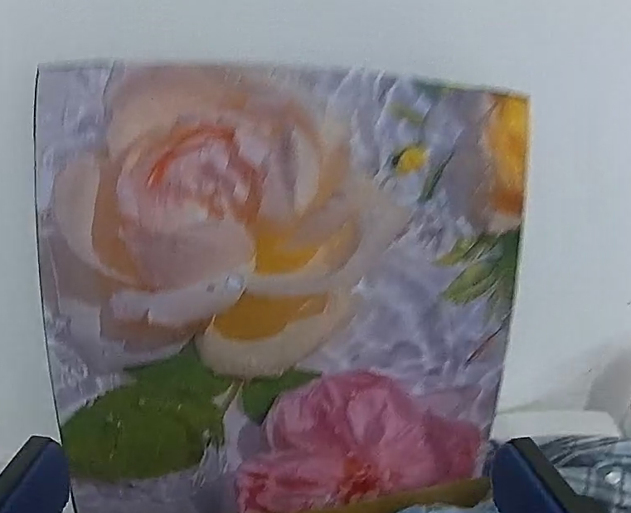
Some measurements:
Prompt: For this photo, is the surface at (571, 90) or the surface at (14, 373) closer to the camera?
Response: surface at (14, 373)

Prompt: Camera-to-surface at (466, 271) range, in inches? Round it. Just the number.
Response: 12

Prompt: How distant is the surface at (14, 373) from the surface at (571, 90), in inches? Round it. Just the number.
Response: 18

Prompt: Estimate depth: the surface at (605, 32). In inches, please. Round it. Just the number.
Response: 13

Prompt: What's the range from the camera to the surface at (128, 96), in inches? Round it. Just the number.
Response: 10

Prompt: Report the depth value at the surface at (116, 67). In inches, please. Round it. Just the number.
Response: 9

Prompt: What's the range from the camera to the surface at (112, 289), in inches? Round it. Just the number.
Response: 10

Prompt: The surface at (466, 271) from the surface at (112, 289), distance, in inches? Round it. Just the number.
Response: 8

